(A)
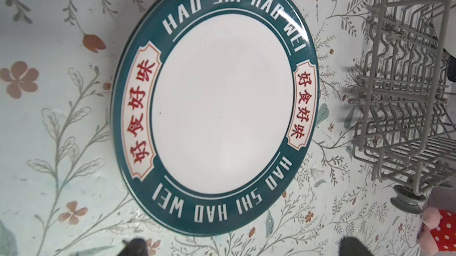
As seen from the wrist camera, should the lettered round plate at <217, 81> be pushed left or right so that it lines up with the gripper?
right
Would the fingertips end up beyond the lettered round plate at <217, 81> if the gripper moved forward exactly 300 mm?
yep
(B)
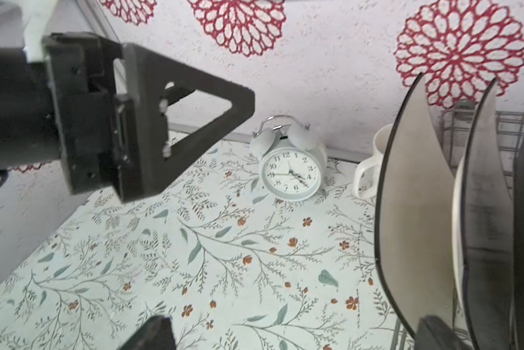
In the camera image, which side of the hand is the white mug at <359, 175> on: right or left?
right
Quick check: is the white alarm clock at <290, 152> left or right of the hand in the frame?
left
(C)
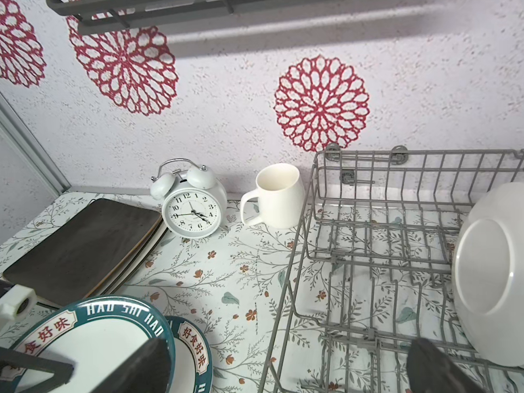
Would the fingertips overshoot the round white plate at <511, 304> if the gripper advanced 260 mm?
yep
